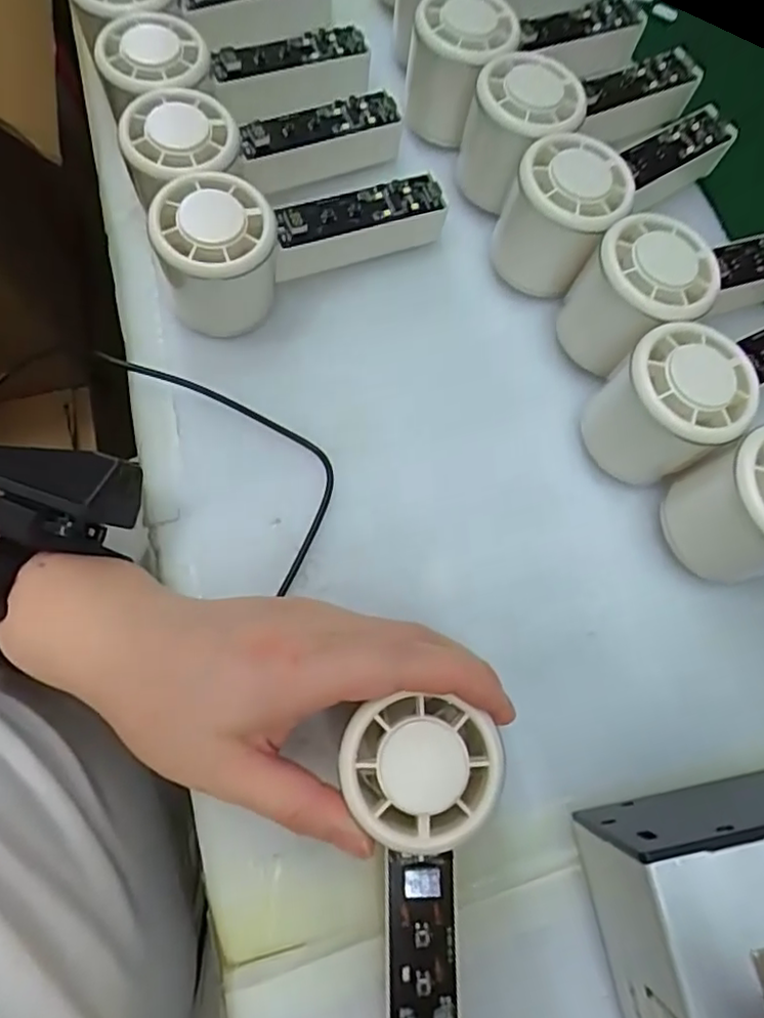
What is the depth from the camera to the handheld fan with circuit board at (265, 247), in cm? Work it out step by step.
Edge pixels: (161, 272), (432, 176)
Actual size parallel to the image plane ≈ 14.7 cm
Apparent size = √((432 − 161)² + (272 − 176)²) = 288 px
Focal length ≈ 640 px
Distance from the camera = focal length × actual size / apparent size = 640 × 14.7 / 288 = 32.7 cm
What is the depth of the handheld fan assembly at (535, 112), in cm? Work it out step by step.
Edge pixels: (456, 183), (691, 56)
Actual size parallel to the image plane ≈ 15.0 cm
Apparent size = √((691 − 456)² + (183 − 56)²) = 267 px
Distance from the camera = focal length × actual size / apparent size = 640 × 15.0 / 267 = 36.0 cm
